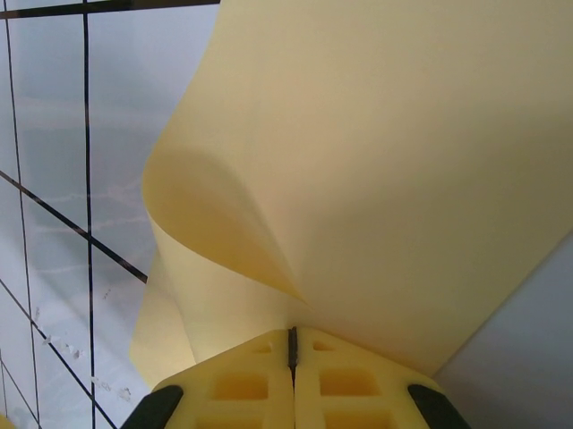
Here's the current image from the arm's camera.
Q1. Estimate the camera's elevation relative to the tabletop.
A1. 70 millimetres

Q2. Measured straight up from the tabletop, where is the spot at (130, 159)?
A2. 0 millimetres

